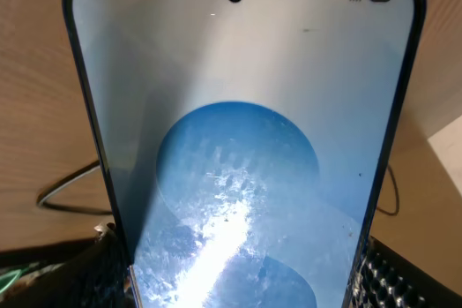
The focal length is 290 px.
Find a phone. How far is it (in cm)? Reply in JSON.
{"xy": [243, 83], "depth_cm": 6.8}
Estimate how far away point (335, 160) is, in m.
0.073
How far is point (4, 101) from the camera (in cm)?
11.8
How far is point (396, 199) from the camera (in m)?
0.866
